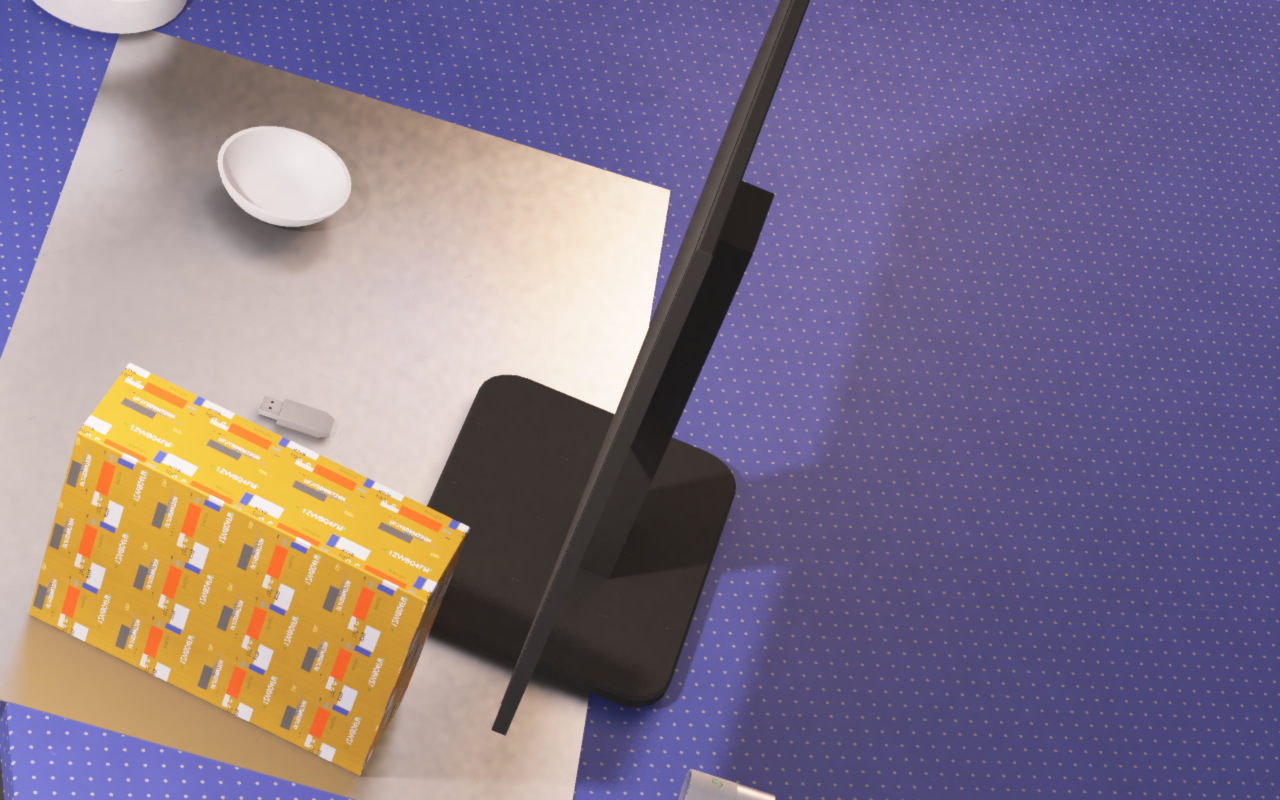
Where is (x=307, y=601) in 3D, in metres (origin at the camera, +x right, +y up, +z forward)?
(-0.175, -0.106, 1.796)

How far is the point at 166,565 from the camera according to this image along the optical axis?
1815mm

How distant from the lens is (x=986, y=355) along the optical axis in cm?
227.5

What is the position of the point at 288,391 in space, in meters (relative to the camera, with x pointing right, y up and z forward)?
(-0.211, 0.005, 2.056)

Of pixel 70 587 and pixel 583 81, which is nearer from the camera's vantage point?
pixel 70 587

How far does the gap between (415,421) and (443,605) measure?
15.5 centimetres

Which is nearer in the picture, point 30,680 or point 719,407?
point 30,680

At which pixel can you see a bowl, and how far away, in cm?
(283, 175), 218.3 cm

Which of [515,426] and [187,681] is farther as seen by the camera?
[515,426]

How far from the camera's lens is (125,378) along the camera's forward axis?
1813mm

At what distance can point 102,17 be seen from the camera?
2219 mm

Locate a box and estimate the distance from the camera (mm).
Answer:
(244, 567), 1796 mm

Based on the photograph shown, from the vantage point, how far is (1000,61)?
2.513 metres

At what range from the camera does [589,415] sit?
82.85 inches

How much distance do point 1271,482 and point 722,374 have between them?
38.4cm

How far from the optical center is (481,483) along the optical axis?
6.680 ft

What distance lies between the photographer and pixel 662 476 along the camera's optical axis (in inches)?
82.14

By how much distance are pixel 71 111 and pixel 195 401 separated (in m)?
0.420

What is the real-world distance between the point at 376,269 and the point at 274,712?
1.280ft
